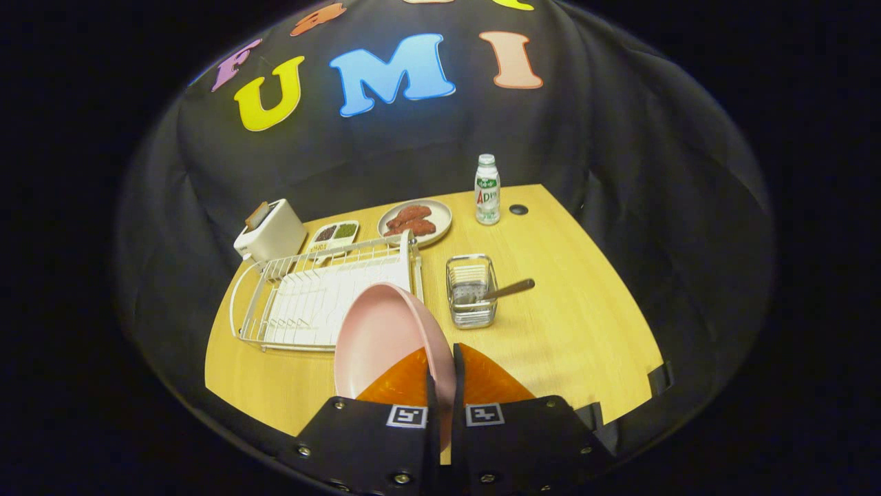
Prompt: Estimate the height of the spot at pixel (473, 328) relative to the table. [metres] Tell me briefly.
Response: The spot at pixel (473, 328) is 0.000 m above the table.

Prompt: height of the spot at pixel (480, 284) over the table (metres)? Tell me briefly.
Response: The spot at pixel (480, 284) is 0.028 m above the table.

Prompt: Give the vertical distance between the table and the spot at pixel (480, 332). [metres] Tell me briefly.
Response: The spot at pixel (480, 332) is 0.000 m above the table.

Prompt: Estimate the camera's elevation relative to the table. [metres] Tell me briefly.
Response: The camera is 0.351 m above the table.

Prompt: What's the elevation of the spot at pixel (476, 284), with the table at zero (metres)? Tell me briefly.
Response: The spot at pixel (476, 284) is 0.028 m above the table.

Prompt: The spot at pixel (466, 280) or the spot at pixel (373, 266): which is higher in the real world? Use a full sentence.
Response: Of the spot at pixel (466, 280) and the spot at pixel (373, 266), the spot at pixel (466, 280) is higher.

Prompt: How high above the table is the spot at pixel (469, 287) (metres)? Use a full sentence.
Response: Relative to the table, the height of the spot at pixel (469, 287) is 0.025 m.

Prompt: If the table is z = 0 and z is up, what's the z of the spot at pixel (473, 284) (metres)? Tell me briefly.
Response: The spot at pixel (473, 284) is 0.028 m above the table.

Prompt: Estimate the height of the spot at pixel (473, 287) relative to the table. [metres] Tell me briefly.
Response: The spot at pixel (473, 287) is 0.024 m above the table.

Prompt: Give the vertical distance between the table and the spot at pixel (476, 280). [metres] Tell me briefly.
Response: The spot at pixel (476, 280) is 0.037 m above the table.

